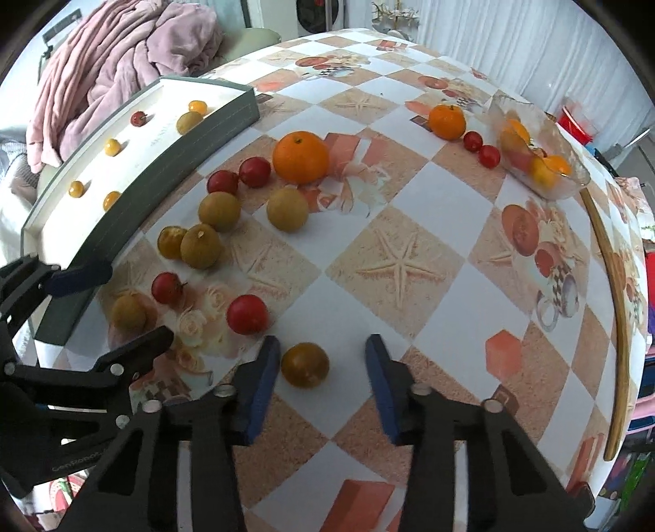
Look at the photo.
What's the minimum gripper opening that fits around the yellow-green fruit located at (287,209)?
Approximately 2.5 cm.
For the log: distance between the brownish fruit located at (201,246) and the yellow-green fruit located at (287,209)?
roughly 5.3 cm
